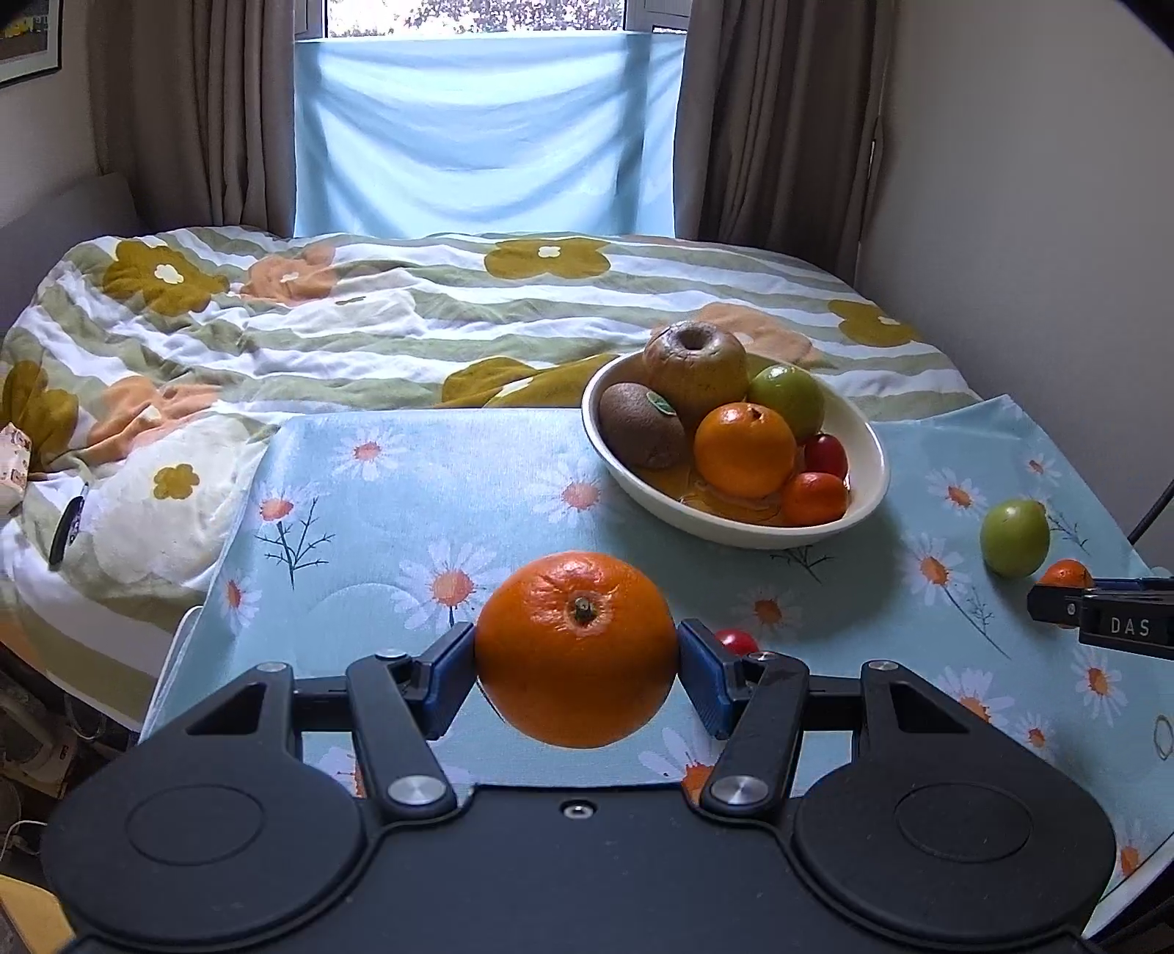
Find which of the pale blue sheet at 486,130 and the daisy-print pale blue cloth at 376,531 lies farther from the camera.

the pale blue sheet

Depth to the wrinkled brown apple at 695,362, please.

about 12.6 inches

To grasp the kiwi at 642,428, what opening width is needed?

about 1.9 inches

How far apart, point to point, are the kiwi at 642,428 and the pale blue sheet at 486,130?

about 54.9 inches

